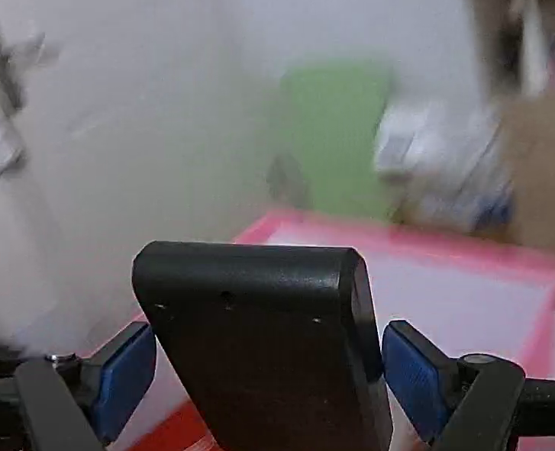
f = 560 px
- Is the point at 433,217 less than 200 centimeters away from where the picture was taken?
- Yes
- Which of these is closer to the viewer: the point at 75,156 or the point at 543,407? Answer in a sentence.
- The point at 543,407 is nearer.
- What distance is there between the point at 80,162 and the point at 25,330, in cm? Tell me briefly.
- Best guess: 43 centimeters.
- depth of the point at 417,67
I need it in cm. Answer in a sentence.
- It's about 142 centimeters away.
- What's the straight distance from the point at 543,407 over to the point at 433,217, in cm? Tell me briefly.
- Looks like 136 centimeters.
- i need the depth for the point at 86,256
I need it in cm. Answer in a sentence.
- The camera is 136 centimeters from the point at 86,256.
- What is the depth value of the point at 80,162, in cm? Tell me briefly.
- Maybe 131 centimeters.
